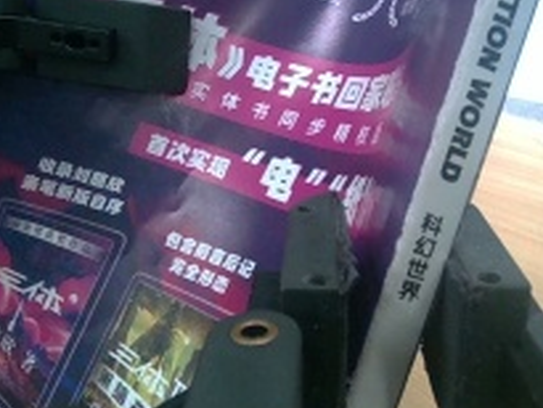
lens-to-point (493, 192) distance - 404 mm
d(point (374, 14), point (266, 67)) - 33 mm
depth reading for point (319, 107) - 156 mm
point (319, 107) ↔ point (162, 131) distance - 45 mm
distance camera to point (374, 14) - 149 mm
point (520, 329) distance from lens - 69 mm
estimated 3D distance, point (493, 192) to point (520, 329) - 360 mm
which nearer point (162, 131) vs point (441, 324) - point (441, 324)
